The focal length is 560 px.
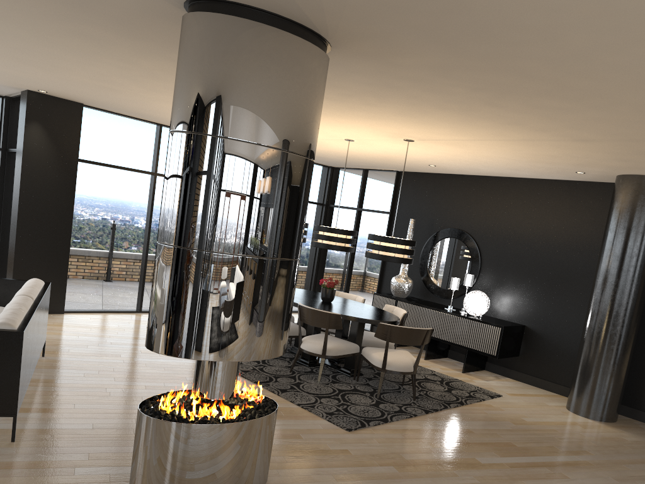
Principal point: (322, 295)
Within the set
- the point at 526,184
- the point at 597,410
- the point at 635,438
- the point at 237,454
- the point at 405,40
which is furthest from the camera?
the point at 526,184

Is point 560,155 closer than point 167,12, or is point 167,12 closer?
point 167,12

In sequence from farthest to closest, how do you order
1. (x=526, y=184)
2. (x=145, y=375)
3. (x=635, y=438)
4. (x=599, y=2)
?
1. (x=526, y=184)
2. (x=635, y=438)
3. (x=145, y=375)
4. (x=599, y=2)

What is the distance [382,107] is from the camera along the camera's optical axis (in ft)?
15.2

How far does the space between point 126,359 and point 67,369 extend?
2.27ft

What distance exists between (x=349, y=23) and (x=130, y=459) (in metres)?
2.96

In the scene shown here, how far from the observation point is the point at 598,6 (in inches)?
87.2

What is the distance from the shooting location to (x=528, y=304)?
24.7 ft

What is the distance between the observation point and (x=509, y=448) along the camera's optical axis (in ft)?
16.3

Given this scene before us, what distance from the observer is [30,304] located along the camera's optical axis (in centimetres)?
428

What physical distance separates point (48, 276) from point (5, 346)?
398 centimetres

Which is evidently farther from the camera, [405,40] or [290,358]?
[290,358]

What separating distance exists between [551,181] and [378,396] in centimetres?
385

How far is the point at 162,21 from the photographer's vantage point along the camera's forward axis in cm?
326

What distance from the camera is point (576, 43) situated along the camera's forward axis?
8.62 feet

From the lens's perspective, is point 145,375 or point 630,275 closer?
point 145,375

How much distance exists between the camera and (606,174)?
246 inches

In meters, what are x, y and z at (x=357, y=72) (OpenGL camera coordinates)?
(0.23, 1.48, -3.70)

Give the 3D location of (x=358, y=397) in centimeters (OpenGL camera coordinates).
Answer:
(36, -105, -570)

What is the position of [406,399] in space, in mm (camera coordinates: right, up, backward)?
(891, -1108, -5893)

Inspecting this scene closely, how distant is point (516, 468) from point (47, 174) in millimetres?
6277

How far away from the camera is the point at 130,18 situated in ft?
10.8

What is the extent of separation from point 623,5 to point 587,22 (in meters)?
0.21
